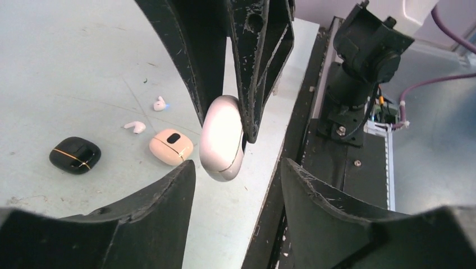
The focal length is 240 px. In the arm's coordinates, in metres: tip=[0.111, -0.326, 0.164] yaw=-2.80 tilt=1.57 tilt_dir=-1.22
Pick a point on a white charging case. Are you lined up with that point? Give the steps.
White charging case: pixel (222, 139)
Spot straight below the gripper: (235, 163)
Offset right in the picture ≈ -0.009 m
Offset up in the picture ≈ 0.004 m
Picture right, in the arm's axes = (cos(yaw), sin(yaw)) = (cos(-2.80), sin(-2.80)) = (-0.942, -0.335)
Picture up, in the arm's axes = (-sin(yaw), cos(yaw)) = (0.335, -0.942)
Move = offset right · picture right + offset up · picture up = -0.009 · (-0.942, -0.335) + 0.004 · (0.335, -0.942) = (0.010, -0.001) m
Goal = tip + move = (0.111, -0.326) + (0.010, -0.001) = (0.121, -0.327) m
Distance to move = √(0.010² + (-0.001)²) = 0.010 m
Lined up (within 0.02 m)? 0.010 < 0.02, so yes
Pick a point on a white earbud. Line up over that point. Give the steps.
White earbud: pixel (139, 126)
Spot straight below the gripper: (235, 163)
Offset right in the picture ≈ -0.126 m
Offset up in the picture ≈ 0.141 m
Picture right, in the arm's axes = (cos(yaw), sin(yaw)) = (cos(-2.80), sin(-2.80)) = (-0.942, -0.335)
Picture up, in the arm's axes = (-sin(yaw), cos(yaw)) = (0.335, -0.942)
Move = offset right · picture right + offset up · picture up = -0.126 · (-0.942, -0.335) + 0.141 · (0.335, -0.942) = (0.166, -0.091) m
Goal = tip + move = (0.111, -0.326) + (0.166, -0.091) = (0.277, -0.417) m
Distance to move = √(0.166² + (-0.091)²) = 0.189 m
Lined up already (within 0.02 m)? 0.189 ≥ 0.02, so no
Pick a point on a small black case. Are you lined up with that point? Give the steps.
Small black case: pixel (74, 156)
Spot straight below the gripper: (235, 163)
Offset right in the picture ≈ -0.185 m
Offset up in the picture ≈ 0.081 m
Picture right, in the arm's axes = (cos(yaw), sin(yaw)) = (cos(-2.80), sin(-2.80)) = (-0.942, -0.335)
Picture up, in the arm's axes = (-sin(yaw), cos(yaw)) = (0.335, -0.942)
Move = offset right · picture right + offset up · picture up = -0.185 · (-0.942, -0.335) + 0.081 · (0.335, -0.942) = (0.201, -0.014) m
Goal = tip + move = (0.111, -0.326) + (0.201, -0.014) = (0.312, -0.340) m
Distance to move = √(0.201² + (-0.014)²) = 0.201 m
Lined up (within 0.02 m)? 0.201 ≥ 0.02, so no
